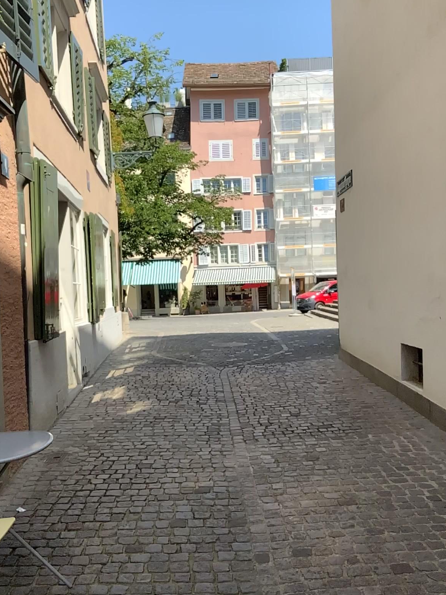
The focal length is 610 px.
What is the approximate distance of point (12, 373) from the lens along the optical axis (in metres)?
4.32

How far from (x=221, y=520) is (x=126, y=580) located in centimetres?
78

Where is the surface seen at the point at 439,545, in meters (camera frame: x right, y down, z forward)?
(1.06, 1.22, 2.98)

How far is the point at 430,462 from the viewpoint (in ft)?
13.6

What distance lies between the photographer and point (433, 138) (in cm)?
491

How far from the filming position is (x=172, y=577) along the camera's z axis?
2.80m

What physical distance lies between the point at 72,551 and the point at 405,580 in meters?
1.61

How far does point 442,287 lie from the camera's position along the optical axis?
4907mm

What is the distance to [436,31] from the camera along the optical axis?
478 cm

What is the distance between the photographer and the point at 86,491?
152 inches

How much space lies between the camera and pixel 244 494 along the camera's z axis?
3810mm

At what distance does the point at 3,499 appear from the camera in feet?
12.1

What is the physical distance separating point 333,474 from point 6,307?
8.30 ft

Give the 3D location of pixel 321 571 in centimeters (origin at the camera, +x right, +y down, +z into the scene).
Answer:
(46, 127, 280)

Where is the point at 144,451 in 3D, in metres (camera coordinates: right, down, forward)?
(-0.62, 1.20, 4.76)
